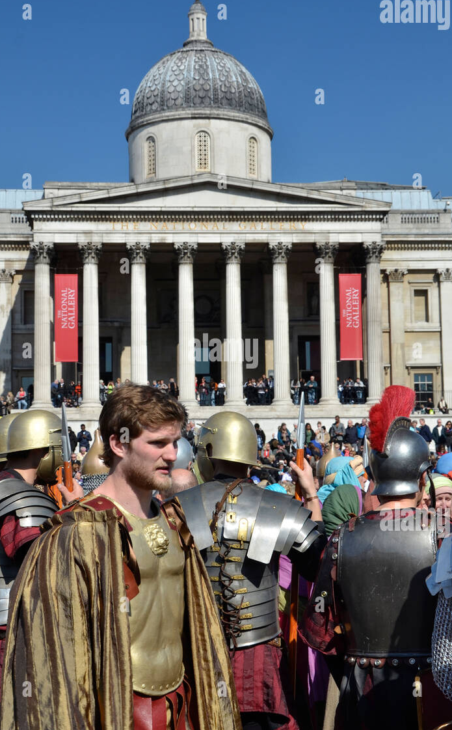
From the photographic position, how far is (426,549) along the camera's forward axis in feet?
16.6

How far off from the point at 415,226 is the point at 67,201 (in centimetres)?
1683

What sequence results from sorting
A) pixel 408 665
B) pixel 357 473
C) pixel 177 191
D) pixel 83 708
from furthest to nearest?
pixel 177 191, pixel 357 473, pixel 408 665, pixel 83 708

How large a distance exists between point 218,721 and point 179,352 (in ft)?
123

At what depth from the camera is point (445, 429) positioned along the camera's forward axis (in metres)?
30.7

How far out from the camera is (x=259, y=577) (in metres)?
5.46

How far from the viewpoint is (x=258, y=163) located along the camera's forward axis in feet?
156

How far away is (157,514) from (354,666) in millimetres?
1661

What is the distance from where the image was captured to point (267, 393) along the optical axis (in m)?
41.1

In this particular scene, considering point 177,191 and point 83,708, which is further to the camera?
point 177,191

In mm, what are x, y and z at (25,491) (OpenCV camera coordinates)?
(-1093, 686, 5228)

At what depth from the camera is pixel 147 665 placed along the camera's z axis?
3908 mm

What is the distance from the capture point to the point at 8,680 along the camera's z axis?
3496 millimetres

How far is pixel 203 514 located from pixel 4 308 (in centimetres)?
4205

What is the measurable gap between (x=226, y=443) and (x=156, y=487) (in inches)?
75.3

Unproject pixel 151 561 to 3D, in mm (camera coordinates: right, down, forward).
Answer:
(-307, 809, 3970)

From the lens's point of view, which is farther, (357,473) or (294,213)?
(294,213)

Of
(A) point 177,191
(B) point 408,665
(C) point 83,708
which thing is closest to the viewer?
(C) point 83,708

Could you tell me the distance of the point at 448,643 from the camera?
13.0 ft

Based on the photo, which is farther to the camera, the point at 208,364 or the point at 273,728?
the point at 208,364

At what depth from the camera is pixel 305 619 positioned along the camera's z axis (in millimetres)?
5493

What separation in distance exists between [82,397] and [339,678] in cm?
3581

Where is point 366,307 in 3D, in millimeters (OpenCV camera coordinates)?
(6231, -2537, 42817)
